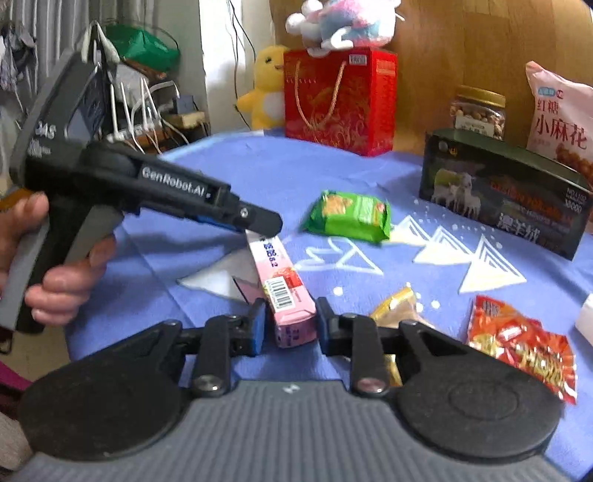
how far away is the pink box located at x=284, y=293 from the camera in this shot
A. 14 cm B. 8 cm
A
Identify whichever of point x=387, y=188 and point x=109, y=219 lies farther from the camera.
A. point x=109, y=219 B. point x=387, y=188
B
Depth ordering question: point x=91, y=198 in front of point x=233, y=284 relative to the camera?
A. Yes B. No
A
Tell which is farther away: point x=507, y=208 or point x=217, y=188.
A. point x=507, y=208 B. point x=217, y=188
A
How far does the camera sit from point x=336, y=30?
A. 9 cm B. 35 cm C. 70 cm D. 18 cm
B
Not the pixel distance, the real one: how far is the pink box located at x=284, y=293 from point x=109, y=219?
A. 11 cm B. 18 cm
A
